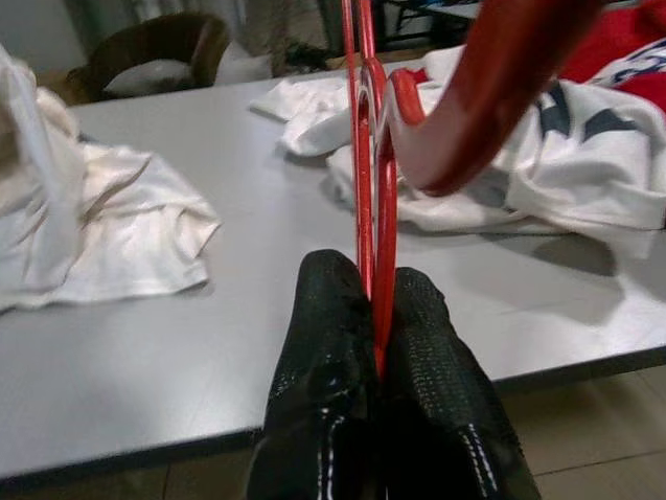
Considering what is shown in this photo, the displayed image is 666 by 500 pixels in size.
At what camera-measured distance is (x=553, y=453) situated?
0.828m

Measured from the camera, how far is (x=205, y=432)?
20.1 cm

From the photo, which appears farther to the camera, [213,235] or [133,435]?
[213,235]

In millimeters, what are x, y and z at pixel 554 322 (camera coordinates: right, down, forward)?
(125, 41, 237)

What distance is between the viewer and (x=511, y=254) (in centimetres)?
28.6

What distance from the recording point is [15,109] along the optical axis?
11.74 inches

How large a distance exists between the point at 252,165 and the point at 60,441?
0.990 ft

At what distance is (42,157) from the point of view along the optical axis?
30.9 cm

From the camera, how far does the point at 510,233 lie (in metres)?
0.302

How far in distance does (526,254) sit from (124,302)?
27.1cm

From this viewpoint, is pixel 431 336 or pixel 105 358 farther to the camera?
pixel 105 358

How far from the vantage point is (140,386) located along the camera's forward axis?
225mm

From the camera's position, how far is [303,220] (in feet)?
1.137

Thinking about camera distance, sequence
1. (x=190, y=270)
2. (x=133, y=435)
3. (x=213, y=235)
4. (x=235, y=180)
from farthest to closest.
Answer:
(x=235, y=180) → (x=213, y=235) → (x=190, y=270) → (x=133, y=435)

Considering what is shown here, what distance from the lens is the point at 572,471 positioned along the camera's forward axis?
807mm

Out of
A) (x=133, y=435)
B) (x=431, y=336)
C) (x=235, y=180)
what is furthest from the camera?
(x=235, y=180)

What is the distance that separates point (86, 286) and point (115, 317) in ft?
0.131

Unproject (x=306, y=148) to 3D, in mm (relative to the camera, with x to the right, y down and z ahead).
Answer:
(-26, -100, 413)

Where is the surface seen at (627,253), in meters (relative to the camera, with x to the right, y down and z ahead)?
(0.172, 0.002, 0.246)

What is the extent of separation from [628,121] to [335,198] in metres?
0.217

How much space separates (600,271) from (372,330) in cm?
25.8

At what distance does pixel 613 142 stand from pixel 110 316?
326 millimetres

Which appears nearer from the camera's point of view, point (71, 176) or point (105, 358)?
point (105, 358)
